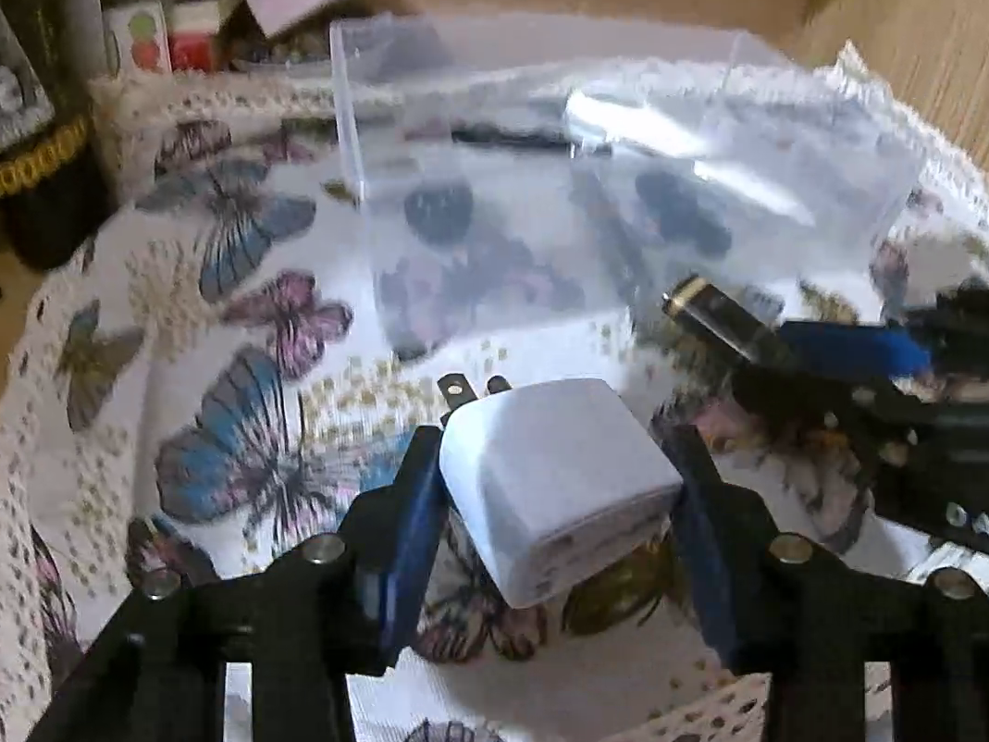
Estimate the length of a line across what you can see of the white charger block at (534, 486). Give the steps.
Physical size ≈ 3.7 cm
Edges: (465, 523), (644, 428)
Apparent size = √((644 - 465)² + (523 - 428)²) = 203 px
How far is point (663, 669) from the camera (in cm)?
12.8
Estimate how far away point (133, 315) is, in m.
0.184
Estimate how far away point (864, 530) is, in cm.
16.6
